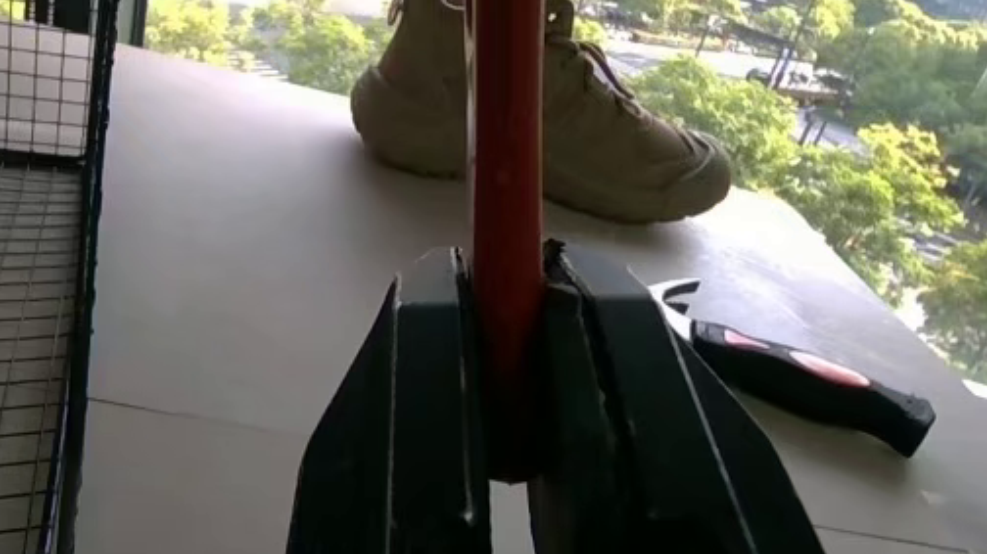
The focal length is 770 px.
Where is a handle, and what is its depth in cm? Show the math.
Position in the image: (811, 386)
Opposite edges: (797, 414), (819, 358)
Size in the image = √((819 - 797)² + (414 - 358)²) = 60 px
Real size ≈ 3.0 cm
Distance = focal length · real size / size in the image = 770 · 3.0 / 60 = 38.5 cm
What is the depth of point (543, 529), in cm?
7.4
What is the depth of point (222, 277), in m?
0.348
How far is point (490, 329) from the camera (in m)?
0.078
